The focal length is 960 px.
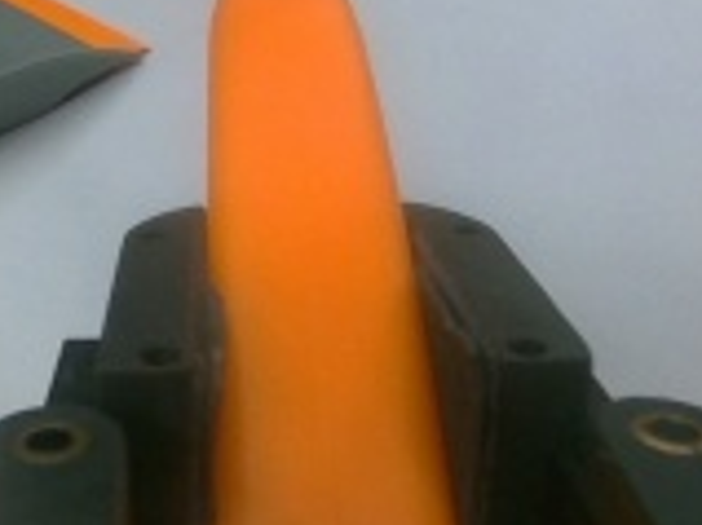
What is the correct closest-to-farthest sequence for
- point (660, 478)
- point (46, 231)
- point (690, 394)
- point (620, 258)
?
point (660, 478) → point (690, 394) → point (620, 258) → point (46, 231)

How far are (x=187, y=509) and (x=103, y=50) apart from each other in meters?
0.258

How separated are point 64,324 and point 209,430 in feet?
0.579

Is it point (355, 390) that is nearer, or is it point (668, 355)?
point (355, 390)

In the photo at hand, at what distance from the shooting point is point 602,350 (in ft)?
0.744

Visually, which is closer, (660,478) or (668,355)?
(660,478)

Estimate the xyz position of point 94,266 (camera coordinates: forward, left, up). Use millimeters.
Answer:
(257, 70, -1)

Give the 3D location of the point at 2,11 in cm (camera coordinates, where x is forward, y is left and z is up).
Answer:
(34.2, 13.1, 9.4)

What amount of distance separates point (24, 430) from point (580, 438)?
0.041 metres

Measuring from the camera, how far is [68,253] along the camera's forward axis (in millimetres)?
261

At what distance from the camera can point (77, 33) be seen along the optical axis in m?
0.328

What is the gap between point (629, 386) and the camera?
22.0 cm

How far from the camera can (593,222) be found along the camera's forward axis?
25.3 centimetres

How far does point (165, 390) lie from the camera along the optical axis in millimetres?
73

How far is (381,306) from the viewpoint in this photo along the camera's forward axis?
88mm

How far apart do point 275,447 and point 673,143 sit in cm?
21.7

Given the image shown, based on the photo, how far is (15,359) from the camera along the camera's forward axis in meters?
0.236

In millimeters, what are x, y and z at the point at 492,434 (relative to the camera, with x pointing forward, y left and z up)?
(77, -11, -13)

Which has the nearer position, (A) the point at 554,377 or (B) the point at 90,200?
(A) the point at 554,377

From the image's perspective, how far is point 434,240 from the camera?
0.098 meters

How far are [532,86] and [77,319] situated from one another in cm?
14.9

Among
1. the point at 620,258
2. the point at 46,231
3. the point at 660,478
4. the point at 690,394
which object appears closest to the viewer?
the point at 660,478

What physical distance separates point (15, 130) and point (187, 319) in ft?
0.803
